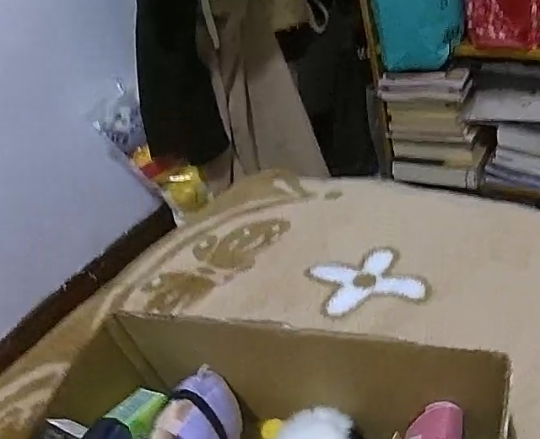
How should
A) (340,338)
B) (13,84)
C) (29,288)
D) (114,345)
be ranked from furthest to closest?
(29,288)
(13,84)
(114,345)
(340,338)

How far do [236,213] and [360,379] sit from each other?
1.362 feet

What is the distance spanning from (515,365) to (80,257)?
1229mm

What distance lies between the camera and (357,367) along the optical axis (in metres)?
0.262

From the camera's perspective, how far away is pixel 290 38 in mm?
1176

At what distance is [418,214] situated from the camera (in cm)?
53.4

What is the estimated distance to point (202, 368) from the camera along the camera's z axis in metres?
0.319

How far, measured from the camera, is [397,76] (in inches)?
43.00

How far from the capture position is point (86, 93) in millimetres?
1250

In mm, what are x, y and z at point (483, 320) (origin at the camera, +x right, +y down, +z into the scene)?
(169, 79, 383)

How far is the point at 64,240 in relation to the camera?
1.301 metres

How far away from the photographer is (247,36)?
1127 millimetres

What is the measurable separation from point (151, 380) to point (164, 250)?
29.1 cm

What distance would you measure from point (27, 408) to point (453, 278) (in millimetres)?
417

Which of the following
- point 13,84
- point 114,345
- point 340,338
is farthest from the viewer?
point 13,84

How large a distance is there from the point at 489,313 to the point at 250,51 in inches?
36.01

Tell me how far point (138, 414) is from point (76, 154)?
1.085m

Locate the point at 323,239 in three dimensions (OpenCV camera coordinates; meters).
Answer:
(0.055, 0.020, 0.535)

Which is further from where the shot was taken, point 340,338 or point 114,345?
point 114,345

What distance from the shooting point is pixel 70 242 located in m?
1.314

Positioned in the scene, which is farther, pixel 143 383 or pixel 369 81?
pixel 369 81

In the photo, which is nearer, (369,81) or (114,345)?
(114,345)

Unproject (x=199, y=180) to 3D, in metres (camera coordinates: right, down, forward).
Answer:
(-0.175, -0.098, 1.283)
